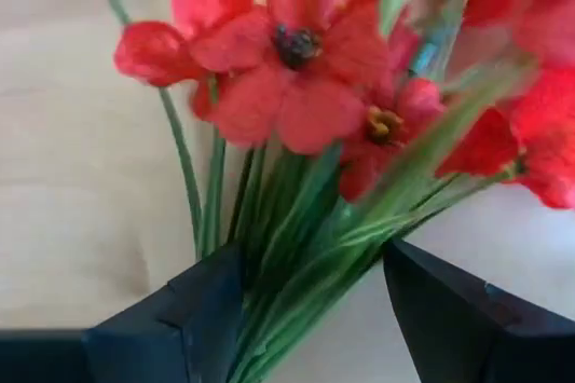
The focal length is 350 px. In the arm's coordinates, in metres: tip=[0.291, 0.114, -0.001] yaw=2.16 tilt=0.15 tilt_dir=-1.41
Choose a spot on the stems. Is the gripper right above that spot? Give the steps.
Stems: pixel (304, 282)
Where the gripper would land: (320, 250)
Gap right in the image ~ -0.004 m
Gap up in the image ~ -0.006 m
Image right, in the arm's axes = (cos(yaw), sin(yaw)) = (cos(2.16), sin(2.16)) = (-0.556, 0.831)
Image up, in the arm's axes = (-sin(yaw), cos(yaw)) = (-0.831, -0.556)
Move = gap right * image right + gap up * image up = -0.004 * (-0.556, 0.831) + (-0.006) * (-0.831, -0.556) = (0.007, 0.000) m
Target = tip + move = (0.291, 0.114) + (0.007, 0.000) = (0.298, 0.114) m
Length of the move = sqrt(0.007**2 + 0.000**2) = 0.007 m
Lined up (within 0.02 m)? 0.007 < 0.02, so yes
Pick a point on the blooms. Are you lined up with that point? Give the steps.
Blooms: pixel (315, 110)
Where the gripper would land: (320, 250)
Gap right in the image ~ -0.002 m
Gap up in the image ~ 0.042 m
Image right, in the arm's axes = (cos(yaw), sin(yaw)) = (cos(2.16), sin(2.16)) = (-0.556, 0.831)
Image up, in the arm's axes = (-sin(yaw), cos(yaw)) = (-0.831, -0.556)
Move = gap right * image right + gap up * image up = -0.002 * (-0.556, 0.831) + 0.042 * (-0.831, -0.556) = (-0.034, -0.025) m
Target = tip + move = (0.291, 0.114) + (-0.034, -0.025) = (0.257, 0.089) m
Length of the move = sqrt((-0.034)**2 + (-0.025)**2) = 0.042 m
Lined up (within 0.02 m)? 0.042 >= 0.02, so no
